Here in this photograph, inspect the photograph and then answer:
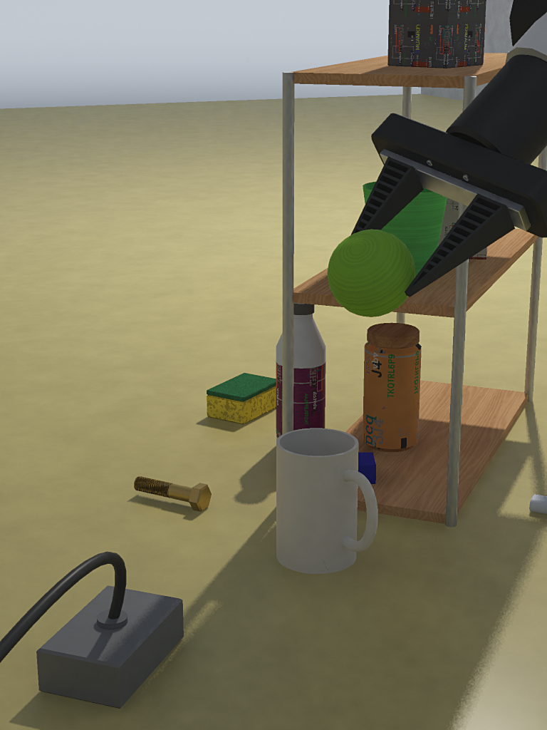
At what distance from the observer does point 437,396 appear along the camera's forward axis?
1.58 meters

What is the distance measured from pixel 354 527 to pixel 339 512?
32mm

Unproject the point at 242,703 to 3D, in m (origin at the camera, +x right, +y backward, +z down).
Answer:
(-0.023, -0.922, 0.254)

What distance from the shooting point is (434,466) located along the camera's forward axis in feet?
4.42

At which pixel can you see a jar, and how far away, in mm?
[392, 387], 1362 mm

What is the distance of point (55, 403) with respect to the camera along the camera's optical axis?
1590 millimetres

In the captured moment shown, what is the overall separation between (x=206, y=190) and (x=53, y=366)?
1.59 meters

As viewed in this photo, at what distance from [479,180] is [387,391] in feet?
1.80

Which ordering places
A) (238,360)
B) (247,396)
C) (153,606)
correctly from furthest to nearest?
(238,360), (247,396), (153,606)

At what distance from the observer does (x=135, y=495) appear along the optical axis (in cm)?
129.9

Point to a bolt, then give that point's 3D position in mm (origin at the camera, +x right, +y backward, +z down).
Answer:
[176,492], at (-100, -1268, 131)

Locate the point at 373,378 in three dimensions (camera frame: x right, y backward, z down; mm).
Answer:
(111, -1369, 15)

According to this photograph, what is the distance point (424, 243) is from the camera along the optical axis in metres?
1.27

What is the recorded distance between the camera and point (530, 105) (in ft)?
2.80

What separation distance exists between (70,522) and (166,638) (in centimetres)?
28.7

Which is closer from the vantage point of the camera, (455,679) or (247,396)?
(455,679)

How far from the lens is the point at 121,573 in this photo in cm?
93.5

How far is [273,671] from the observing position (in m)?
0.96

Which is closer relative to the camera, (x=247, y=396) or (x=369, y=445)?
(x=369, y=445)
